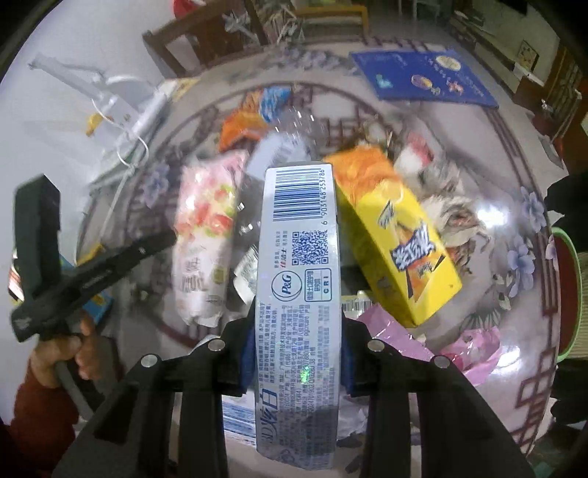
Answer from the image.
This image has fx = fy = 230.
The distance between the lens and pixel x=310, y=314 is 9.3 centimetres.
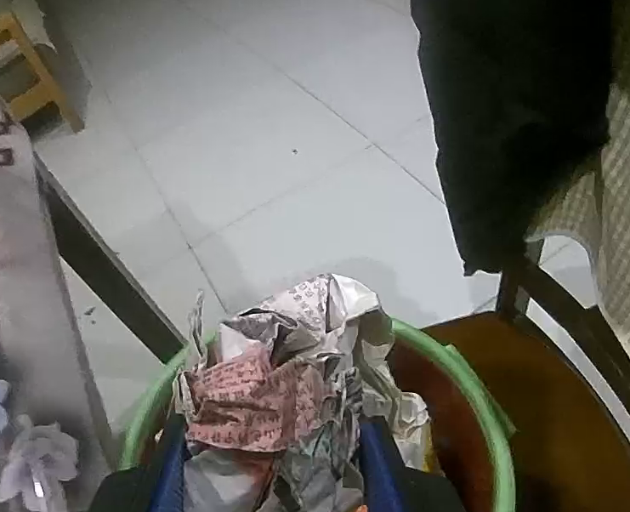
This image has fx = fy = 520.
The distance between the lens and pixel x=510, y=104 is 34.7 centimetres.
